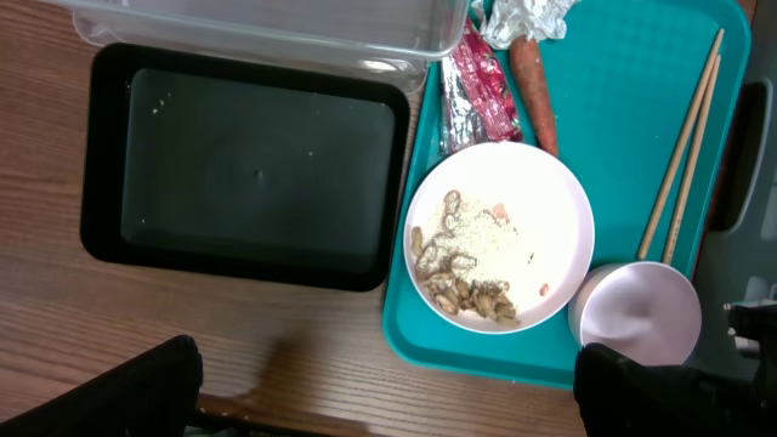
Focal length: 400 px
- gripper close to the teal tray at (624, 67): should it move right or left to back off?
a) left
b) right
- a) left
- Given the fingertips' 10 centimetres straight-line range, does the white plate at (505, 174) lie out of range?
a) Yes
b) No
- a) Yes
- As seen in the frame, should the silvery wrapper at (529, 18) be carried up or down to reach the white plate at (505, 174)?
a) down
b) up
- a) down
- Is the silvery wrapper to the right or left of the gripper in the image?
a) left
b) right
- b) right
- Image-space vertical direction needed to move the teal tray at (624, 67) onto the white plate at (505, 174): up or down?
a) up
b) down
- b) down
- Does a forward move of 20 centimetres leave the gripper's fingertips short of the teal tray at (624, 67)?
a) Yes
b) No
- a) Yes
